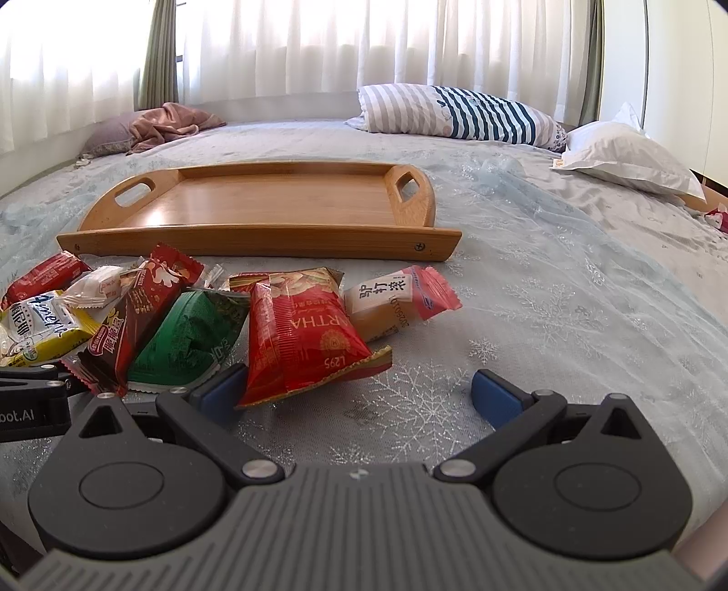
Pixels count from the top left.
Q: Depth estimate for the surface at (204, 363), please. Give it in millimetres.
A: ~137 mm
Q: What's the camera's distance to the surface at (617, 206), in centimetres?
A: ~51.0 cm
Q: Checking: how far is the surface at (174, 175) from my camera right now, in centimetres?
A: ~42.6 cm
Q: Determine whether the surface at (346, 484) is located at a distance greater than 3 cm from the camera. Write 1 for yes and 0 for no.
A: 1
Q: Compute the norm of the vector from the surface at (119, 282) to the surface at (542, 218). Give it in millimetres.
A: ~422 mm
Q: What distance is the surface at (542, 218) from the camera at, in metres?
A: ~0.357 m
